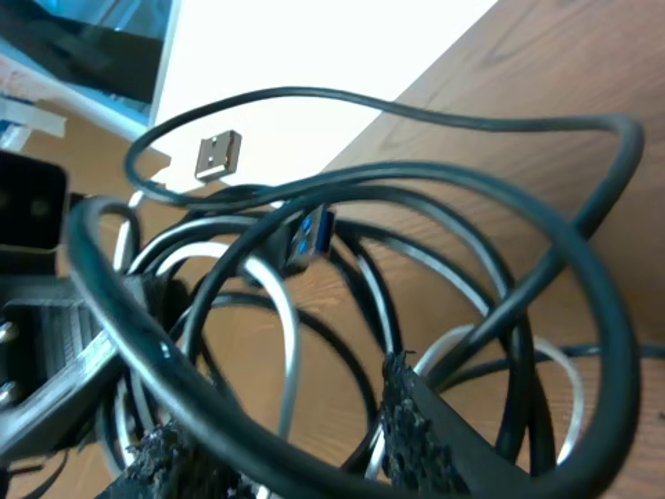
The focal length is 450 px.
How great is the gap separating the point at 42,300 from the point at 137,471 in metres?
0.107

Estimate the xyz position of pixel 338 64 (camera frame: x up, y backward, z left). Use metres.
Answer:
(0.282, -0.685, -0.008)

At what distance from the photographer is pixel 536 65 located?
410mm

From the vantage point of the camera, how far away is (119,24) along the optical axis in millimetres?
788

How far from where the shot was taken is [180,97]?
856 mm

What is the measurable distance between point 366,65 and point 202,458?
68.2 centimetres

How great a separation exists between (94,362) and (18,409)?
35 mm

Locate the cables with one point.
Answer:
[424,204]

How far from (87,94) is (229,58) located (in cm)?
47.4

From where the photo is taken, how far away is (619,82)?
0.317 metres

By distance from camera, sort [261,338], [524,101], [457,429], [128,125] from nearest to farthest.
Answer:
[457,429]
[524,101]
[261,338]
[128,125]

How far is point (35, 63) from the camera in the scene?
950mm

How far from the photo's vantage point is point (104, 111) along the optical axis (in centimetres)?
100.2

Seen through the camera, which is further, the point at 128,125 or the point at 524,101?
the point at 128,125

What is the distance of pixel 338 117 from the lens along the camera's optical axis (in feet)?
2.584

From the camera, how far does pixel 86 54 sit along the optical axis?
885 mm

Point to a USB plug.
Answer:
(219, 153)

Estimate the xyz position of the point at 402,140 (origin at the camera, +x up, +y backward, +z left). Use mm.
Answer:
(146, -614, -93)

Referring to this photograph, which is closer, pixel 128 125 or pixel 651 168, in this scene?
pixel 651 168
